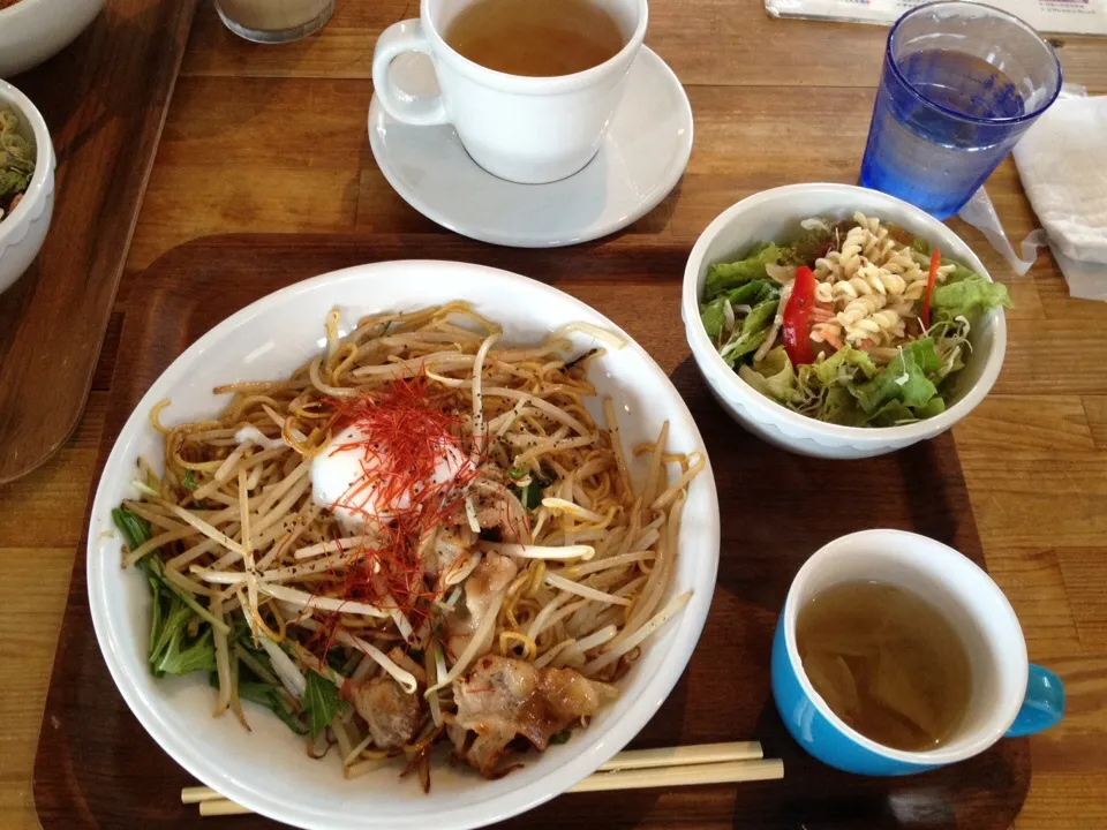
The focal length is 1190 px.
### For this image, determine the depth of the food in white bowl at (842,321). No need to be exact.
Somewhere near 48 cm.

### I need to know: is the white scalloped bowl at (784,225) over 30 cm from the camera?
yep

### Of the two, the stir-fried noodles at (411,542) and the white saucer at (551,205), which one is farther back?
the white saucer

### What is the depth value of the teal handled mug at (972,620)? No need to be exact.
Estimated at 42 cm.

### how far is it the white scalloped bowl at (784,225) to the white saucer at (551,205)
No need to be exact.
About 11 cm apart.

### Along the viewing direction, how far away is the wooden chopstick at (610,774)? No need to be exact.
I'd estimate 43 cm.

